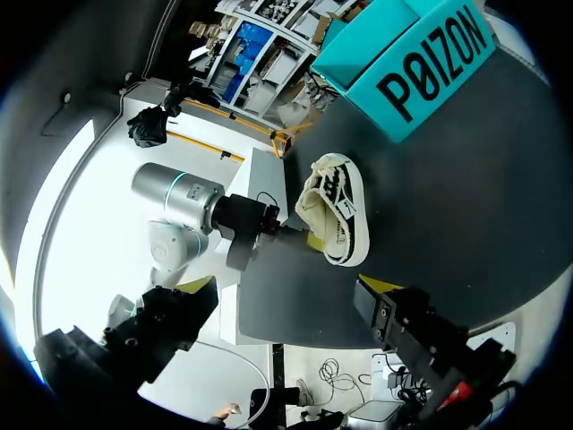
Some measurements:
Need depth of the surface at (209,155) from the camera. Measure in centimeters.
188.0cm
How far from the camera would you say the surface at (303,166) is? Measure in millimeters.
603mm
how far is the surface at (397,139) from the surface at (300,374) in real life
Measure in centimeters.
180.9cm
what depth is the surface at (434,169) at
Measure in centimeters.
22.8cm
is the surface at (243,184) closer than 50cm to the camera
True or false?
False
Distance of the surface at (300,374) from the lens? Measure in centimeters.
121.0cm
